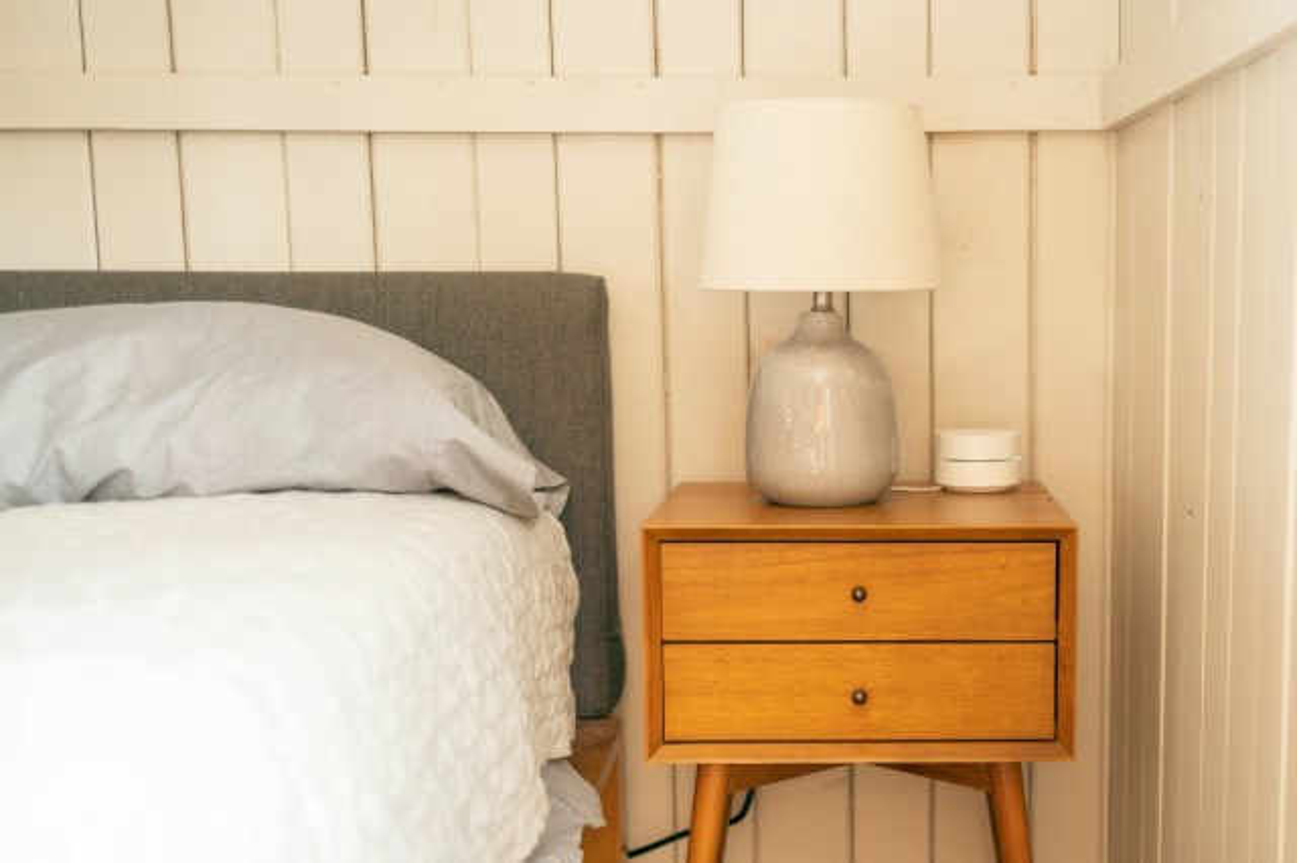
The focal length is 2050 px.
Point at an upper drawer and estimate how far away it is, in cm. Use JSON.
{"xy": [860, 588], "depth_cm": 226.3}
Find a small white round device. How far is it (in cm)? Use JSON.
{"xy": [977, 460], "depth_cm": 247.4}
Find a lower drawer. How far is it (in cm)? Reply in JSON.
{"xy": [858, 691], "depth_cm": 226.7}
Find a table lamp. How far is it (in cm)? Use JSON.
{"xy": [819, 248], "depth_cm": 228.3}
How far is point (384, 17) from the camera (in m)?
2.613
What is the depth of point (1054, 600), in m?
2.253
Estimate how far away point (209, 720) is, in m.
1.586
